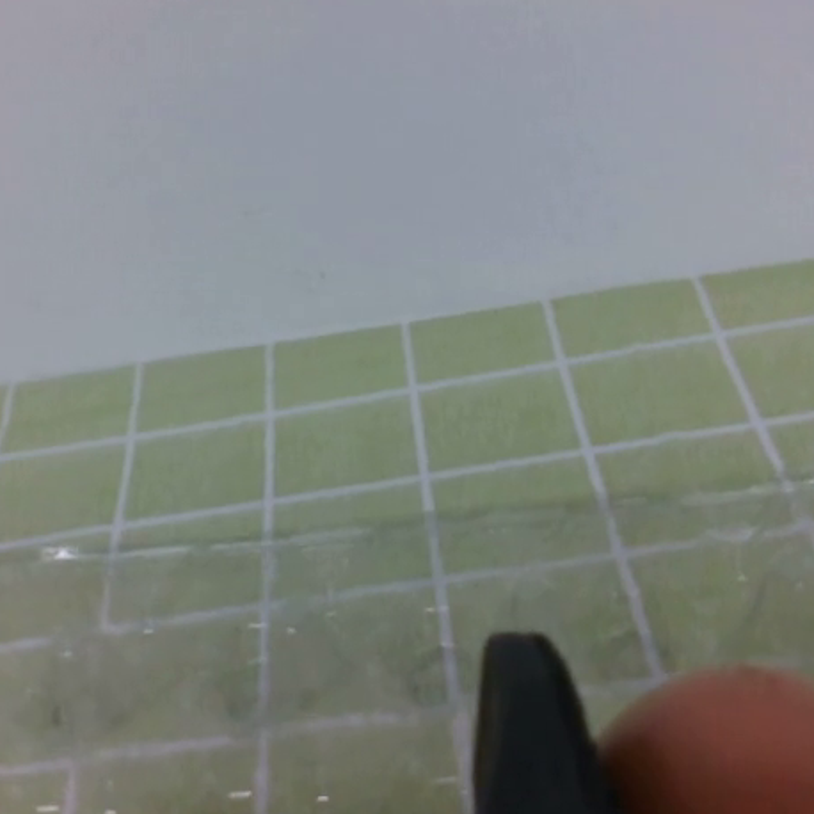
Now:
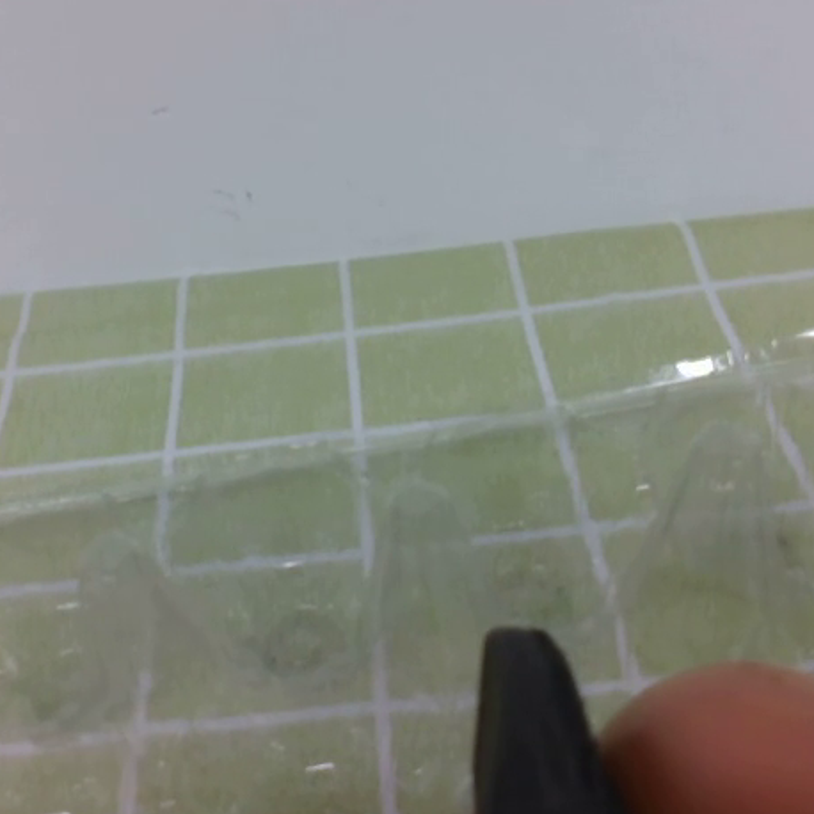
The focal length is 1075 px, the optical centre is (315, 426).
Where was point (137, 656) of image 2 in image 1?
[259, 673]
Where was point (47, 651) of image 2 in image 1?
[186, 672]
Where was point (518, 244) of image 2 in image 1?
[554, 303]
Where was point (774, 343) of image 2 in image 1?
[776, 385]
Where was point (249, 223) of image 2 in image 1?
[322, 297]
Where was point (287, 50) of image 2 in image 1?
[349, 160]
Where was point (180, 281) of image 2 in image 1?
[266, 348]
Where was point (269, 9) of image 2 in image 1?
[333, 130]
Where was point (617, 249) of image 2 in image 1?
[640, 304]
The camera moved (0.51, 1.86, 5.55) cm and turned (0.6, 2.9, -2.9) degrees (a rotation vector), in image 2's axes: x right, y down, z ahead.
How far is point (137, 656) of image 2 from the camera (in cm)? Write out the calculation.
Match in image 1: (259, 673)
Lens distortion: small
Corrected for the turn = (259, 673) rotated by (-0.6, -2.9, 2.9) degrees = (191, 681)
Disparity in x = 191 − 137 = 54 px
Pixels from centre = 191 − 315 = -124 px
Depth = (focal length × move right − pixels from centre × move ahead) ÷ disparity = (1075 × 0.51 − (-124) × 5.55) ÷ 54 = (548.25 − (-688.2)) ÷ 54 = 1236.45 ÷ 54 = 22.9 cm
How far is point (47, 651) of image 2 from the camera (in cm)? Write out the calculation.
Match in image 1: (186, 672)
Lens distortion: small
Corrected for the turn = (186, 672) rotated by (-0.6, -2.9, 2.9) degrees = (117, 678)
Disparity in x = 117 − 47 = 70 px
Pixels from centre = 117 − 315 = -198 px
Depth = (focal length × move right − pixels from centre × move ahead) ÷ disparity = (1075 × 0.51 − (-198) × 5.55) ÷ 70 = (548.25 − (-1098.9)) ÷ 70 = 1647.15 ÷ 70 = 23.5 cm
